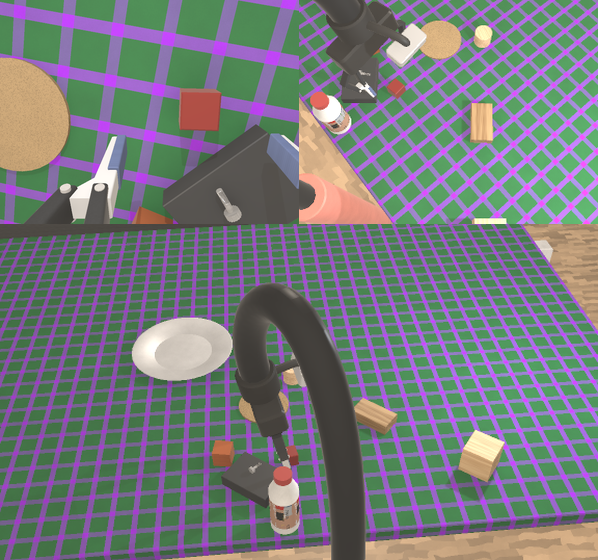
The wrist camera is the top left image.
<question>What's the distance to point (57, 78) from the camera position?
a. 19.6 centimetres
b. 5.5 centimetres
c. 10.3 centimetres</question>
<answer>a</answer>
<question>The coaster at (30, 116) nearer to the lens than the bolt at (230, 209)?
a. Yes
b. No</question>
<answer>b</answer>
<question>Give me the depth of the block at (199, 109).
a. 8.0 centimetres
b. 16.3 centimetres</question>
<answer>b</answer>
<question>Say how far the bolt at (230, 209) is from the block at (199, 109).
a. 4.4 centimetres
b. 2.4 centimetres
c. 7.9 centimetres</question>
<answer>c</answer>
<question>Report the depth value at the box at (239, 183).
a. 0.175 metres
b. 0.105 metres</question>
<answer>a</answer>
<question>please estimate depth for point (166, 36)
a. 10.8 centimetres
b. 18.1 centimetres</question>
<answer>b</answer>
